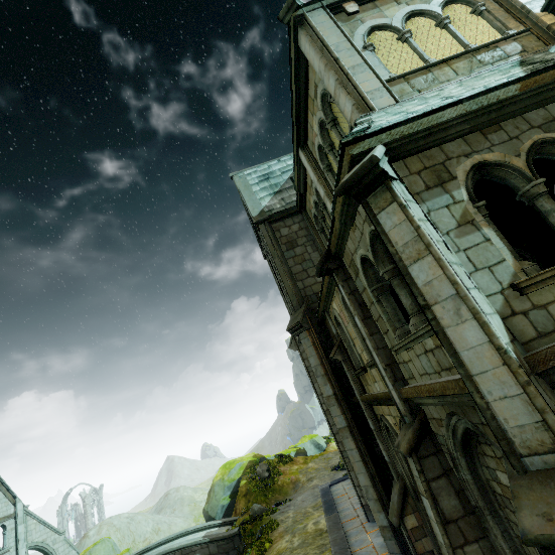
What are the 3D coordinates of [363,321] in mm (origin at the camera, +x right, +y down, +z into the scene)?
(1917, 988, 7370)

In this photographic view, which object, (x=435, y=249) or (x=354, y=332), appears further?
(x=354, y=332)

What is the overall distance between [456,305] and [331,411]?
10159mm

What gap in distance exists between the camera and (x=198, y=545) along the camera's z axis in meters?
20.9

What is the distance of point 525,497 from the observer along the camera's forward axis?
3317mm

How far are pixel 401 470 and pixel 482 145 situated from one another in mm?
9631

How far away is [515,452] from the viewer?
3520 mm

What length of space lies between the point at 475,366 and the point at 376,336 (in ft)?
11.3

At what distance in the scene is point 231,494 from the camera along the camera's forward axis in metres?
27.9

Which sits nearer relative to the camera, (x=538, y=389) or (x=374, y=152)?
(x=538, y=389)

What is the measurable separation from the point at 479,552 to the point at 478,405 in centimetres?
404

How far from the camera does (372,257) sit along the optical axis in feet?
20.1

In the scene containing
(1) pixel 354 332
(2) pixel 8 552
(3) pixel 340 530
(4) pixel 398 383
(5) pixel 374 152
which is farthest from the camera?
(2) pixel 8 552

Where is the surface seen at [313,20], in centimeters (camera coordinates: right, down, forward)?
(88, -636, 791)

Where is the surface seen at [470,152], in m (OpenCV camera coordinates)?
(2.94, -1.91, 5.00)

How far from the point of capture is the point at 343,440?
489 inches

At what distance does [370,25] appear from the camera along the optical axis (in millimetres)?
7898

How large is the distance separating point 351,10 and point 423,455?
33.7 feet

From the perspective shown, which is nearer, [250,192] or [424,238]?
[424,238]

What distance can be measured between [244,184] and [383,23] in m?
11.9

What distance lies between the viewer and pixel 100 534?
51.1 metres

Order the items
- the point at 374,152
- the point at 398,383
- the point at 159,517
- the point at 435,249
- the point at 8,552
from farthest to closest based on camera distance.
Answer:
the point at 159,517 → the point at 8,552 → the point at 398,383 → the point at 374,152 → the point at 435,249

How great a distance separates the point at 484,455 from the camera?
5.50 meters
